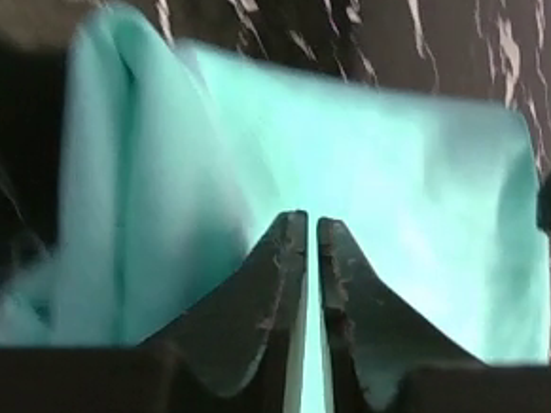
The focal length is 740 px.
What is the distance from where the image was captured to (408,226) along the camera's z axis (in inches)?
8.84

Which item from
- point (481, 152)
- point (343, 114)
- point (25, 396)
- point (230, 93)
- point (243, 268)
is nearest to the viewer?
point (25, 396)

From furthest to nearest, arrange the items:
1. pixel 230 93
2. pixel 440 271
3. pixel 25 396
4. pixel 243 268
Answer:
pixel 440 271 > pixel 230 93 > pixel 243 268 > pixel 25 396

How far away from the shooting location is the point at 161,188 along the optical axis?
0.12m

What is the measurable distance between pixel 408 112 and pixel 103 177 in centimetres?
13.2

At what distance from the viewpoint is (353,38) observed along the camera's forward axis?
0.706 feet

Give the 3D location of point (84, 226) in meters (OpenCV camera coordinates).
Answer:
(-0.030, 0.003, 0.120)

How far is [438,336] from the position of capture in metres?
0.09

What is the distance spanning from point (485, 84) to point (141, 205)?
0.22 metres

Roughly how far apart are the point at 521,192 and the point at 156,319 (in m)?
0.19

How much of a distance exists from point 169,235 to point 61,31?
0.04 m

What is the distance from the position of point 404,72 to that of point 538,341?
12.9 centimetres

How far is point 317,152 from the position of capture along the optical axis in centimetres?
18.4

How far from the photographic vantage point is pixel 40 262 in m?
0.13

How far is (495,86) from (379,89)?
4.36 inches

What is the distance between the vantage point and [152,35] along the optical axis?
124mm

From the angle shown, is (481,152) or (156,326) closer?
(156,326)

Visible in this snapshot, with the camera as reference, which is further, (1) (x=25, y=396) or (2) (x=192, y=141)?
(2) (x=192, y=141)

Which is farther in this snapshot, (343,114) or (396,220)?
(396,220)

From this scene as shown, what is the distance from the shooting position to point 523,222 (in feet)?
0.91

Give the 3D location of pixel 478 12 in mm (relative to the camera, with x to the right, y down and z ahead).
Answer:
(84, -80, 296)

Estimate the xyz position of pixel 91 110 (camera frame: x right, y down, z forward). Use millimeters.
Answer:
(-30, -16, 122)

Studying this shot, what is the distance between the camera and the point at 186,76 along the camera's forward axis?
0.13m
